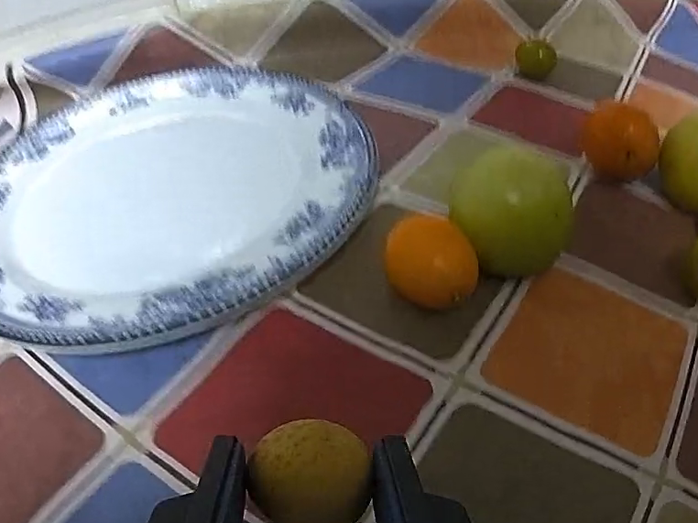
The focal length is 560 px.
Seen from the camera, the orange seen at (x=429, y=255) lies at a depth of nineteen centimetres.
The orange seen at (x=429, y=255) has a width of three centimetres.
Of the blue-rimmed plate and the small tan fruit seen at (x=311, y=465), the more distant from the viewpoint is the blue-rimmed plate.
